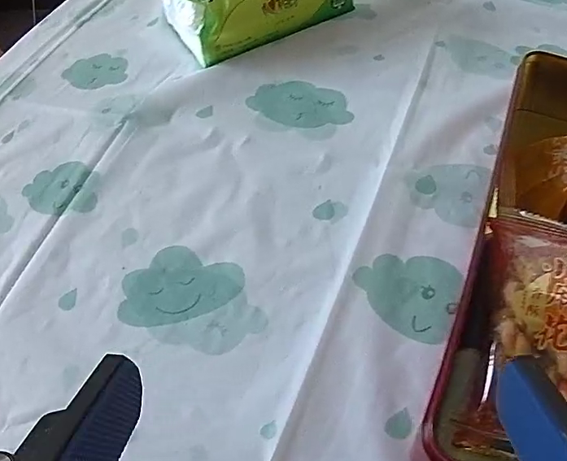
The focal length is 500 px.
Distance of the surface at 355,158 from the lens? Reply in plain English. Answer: 11.3 inches from the camera.
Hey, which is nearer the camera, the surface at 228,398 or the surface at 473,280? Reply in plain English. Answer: The surface at 473,280 is nearer the lens.
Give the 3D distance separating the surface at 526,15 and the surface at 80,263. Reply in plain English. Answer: They're about 15.4 inches apart.
